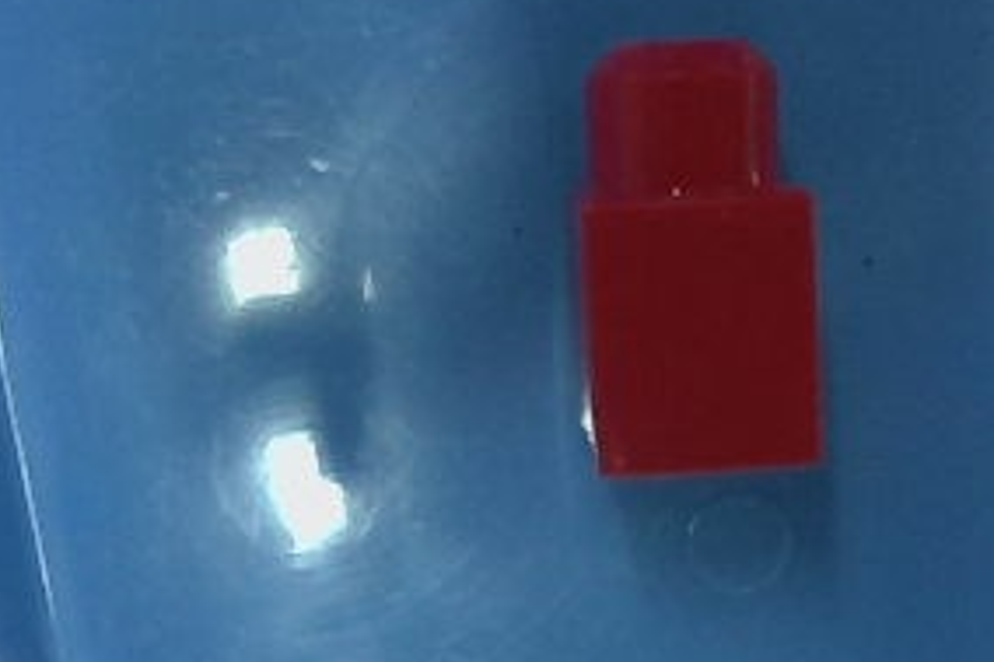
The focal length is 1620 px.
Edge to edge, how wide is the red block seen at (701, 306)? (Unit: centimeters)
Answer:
Roughly 3.0 centimeters
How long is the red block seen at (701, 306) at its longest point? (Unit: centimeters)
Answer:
Roughly 5.8 centimeters
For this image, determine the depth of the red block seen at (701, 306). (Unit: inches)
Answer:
Roughly 8.4 inches
